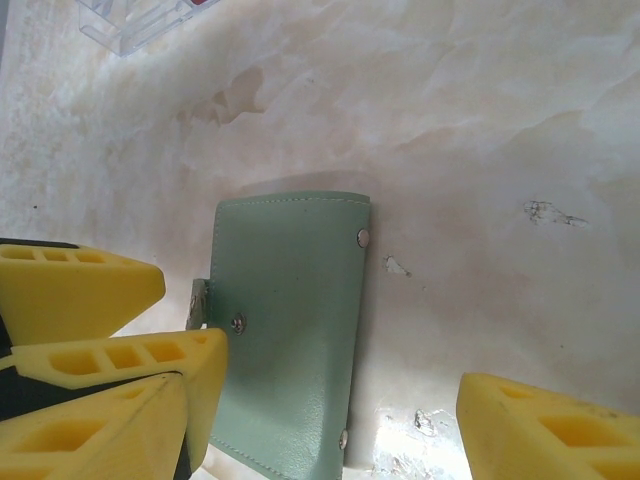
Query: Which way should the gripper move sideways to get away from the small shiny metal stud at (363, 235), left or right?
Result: left
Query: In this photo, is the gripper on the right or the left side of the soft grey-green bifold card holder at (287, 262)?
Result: right
